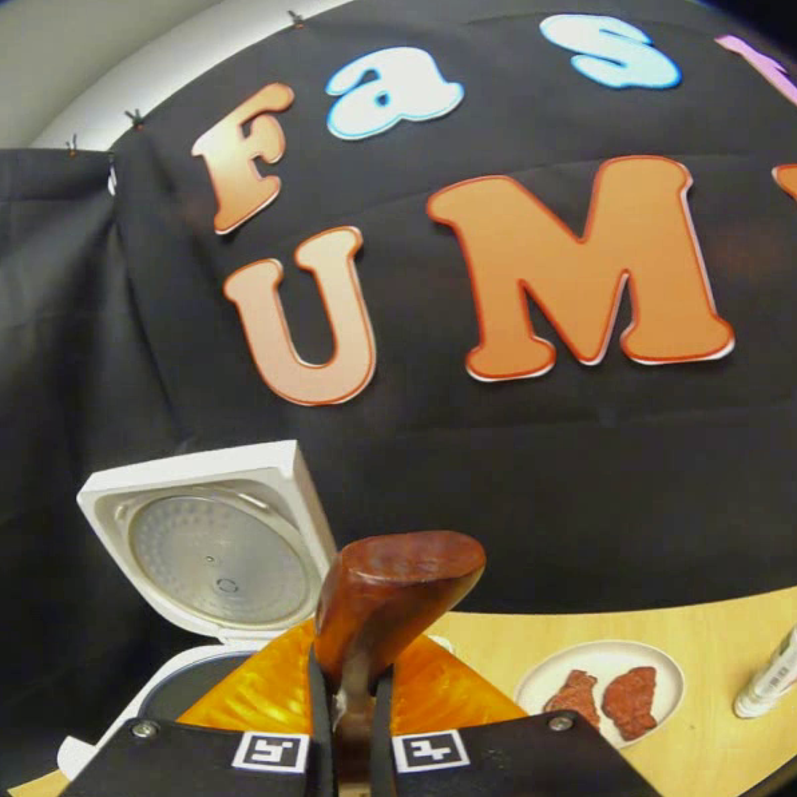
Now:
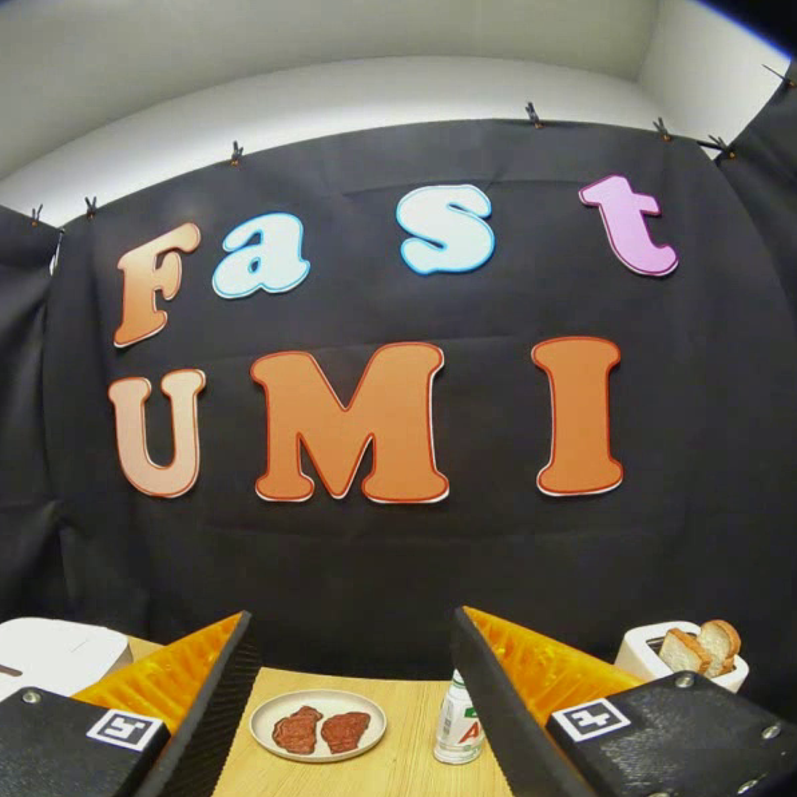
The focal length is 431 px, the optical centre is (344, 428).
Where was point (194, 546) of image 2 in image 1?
[391, 466]
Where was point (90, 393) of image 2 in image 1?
[198, 301]
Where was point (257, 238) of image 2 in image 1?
[372, 75]
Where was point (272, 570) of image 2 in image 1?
[507, 483]
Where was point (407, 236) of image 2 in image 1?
[571, 53]
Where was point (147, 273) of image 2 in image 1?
[235, 146]
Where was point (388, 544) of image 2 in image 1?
[655, 424]
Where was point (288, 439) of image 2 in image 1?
[505, 291]
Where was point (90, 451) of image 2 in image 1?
[216, 371]
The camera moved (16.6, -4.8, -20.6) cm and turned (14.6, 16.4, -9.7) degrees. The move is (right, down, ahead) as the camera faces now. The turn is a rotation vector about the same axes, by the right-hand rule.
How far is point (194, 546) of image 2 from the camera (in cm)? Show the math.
Match in image 1: (391, 466)
Lens distortion: too large to triangulate
Depth by eye ≈ 79.8 cm
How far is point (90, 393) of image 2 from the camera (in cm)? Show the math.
Match in image 1: (198, 301)
Lens distortion: too large to triangulate
Depth by eye ≈ 85.3 cm
